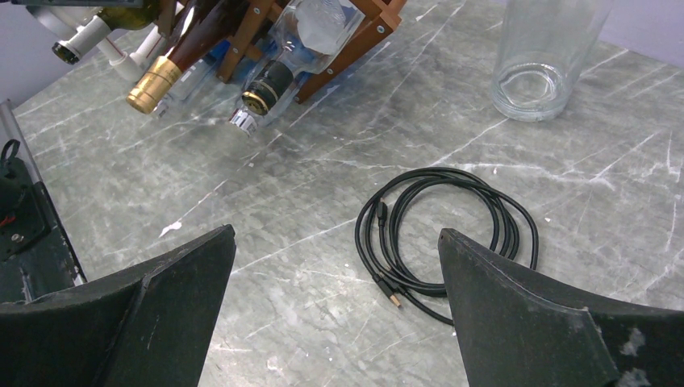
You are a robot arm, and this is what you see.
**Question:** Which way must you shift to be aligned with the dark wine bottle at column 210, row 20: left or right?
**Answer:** Easy: left.

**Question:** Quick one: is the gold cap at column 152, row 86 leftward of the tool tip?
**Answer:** yes

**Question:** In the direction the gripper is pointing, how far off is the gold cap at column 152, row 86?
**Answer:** The gold cap at column 152, row 86 is 25 centimetres ahead.

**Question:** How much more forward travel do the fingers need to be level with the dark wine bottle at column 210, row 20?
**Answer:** 33 centimetres more.

